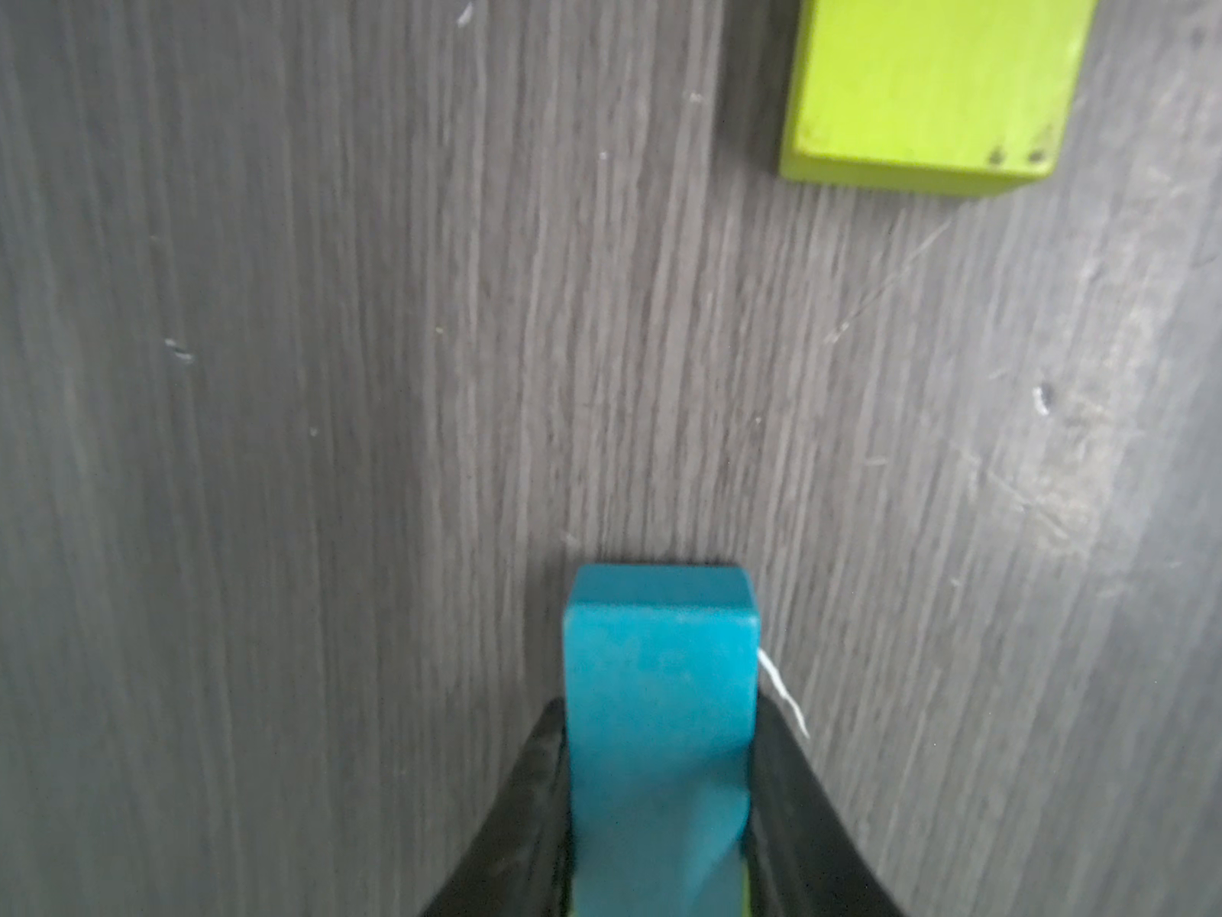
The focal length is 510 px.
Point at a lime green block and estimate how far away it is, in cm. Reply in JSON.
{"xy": [930, 87], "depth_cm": 5.6}
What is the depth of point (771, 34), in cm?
6.7
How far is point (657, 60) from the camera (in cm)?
7.0
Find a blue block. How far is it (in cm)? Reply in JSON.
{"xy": [661, 641], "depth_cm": 7.2}
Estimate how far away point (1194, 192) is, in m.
0.066
